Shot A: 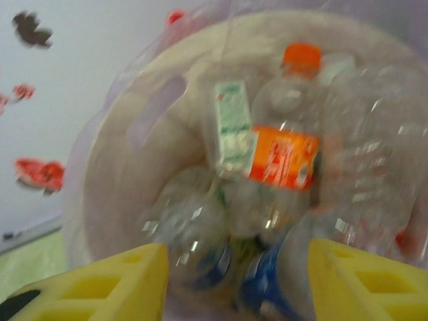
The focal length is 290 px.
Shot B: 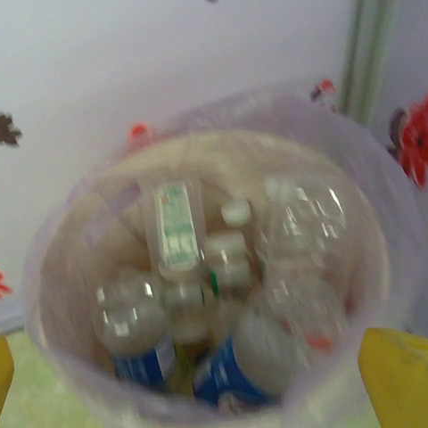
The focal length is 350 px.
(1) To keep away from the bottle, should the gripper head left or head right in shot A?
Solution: left
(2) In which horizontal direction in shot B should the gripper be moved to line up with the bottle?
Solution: left
